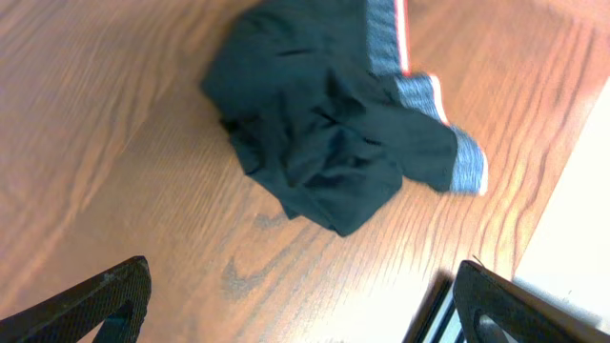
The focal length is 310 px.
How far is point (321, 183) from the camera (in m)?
0.327
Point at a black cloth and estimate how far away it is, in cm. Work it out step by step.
Location: (329, 139)
Opposite edges: (244, 169), (383, 77)
Apparent size = √((383 − 244)² + (169 − 77)²) = 167 px
Real size ≈ 17.4 cm
Distance = focal length × real size ÷ apparent size = 310 × 17.4 ÷ 167 = 32.3 cm
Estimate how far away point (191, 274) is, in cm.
34.0
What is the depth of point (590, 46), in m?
0.358
